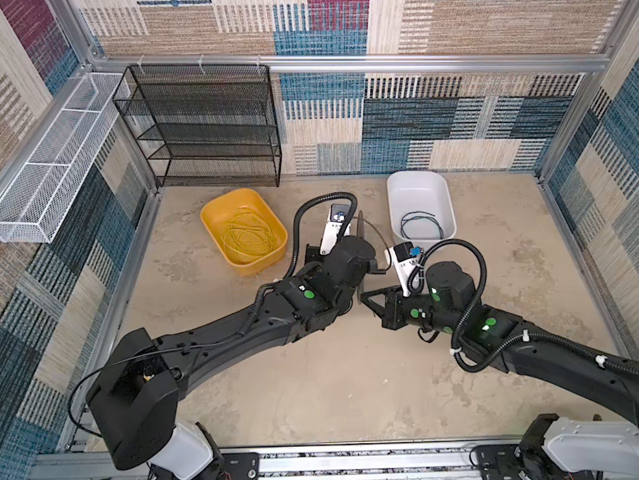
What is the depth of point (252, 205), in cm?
113.2
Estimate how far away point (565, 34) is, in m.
0.960
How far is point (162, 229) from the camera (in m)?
1.112
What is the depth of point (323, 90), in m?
1.063
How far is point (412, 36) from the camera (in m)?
0.952
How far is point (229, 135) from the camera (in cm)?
115.4
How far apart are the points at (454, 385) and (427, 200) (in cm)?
51.5
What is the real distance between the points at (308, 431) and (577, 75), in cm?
106.0
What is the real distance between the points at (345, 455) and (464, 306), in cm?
39.6
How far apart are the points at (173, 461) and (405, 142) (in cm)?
94.9
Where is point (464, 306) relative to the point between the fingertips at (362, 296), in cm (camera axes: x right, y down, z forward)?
14.0, -1.9, -17.6
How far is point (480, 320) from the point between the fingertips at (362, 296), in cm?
23.2
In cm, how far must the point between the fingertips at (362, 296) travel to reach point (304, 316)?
25.1
